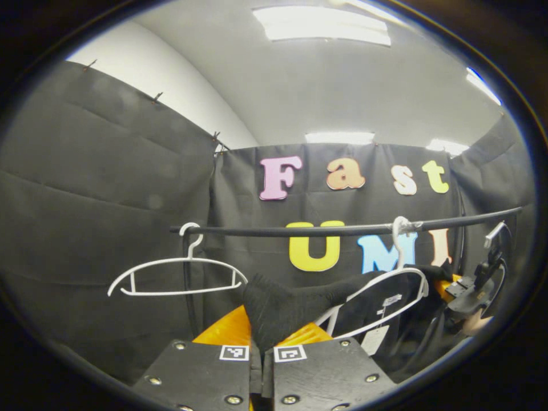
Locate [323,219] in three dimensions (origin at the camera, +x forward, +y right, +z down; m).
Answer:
(1.266, 0.354, 0.112)

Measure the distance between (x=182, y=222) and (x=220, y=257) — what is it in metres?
0.404

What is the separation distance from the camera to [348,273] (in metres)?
1.032

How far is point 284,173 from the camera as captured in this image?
1.524 meters

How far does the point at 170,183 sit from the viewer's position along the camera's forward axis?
44.36 inches

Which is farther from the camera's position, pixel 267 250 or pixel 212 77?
pixel 212 77

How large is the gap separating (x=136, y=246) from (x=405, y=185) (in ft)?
6.225

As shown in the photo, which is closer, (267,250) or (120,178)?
(120,178)

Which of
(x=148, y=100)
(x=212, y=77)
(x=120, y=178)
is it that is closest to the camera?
(x=120, y=178)

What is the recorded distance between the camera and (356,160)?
1402 millimetres

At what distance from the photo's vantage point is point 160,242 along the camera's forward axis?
0.936 meters

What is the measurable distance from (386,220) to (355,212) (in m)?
0.247

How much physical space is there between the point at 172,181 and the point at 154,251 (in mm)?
581

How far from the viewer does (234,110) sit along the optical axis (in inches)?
100.38

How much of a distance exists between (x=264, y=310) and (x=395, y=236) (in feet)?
0.941

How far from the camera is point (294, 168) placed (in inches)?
59.91

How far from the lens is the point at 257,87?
203.9 centimetres

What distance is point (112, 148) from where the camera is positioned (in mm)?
690

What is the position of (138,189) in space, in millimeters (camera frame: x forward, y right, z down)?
(865, -799, -115)

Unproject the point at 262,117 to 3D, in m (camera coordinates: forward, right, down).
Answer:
(2.769, -0.171, -1.691)

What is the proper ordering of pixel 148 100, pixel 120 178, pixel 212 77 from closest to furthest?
pixel 120 178, pixel 148 100, pixel 212 77

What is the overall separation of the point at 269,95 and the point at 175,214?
7.488 ft

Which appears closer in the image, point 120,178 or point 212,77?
point 120,178
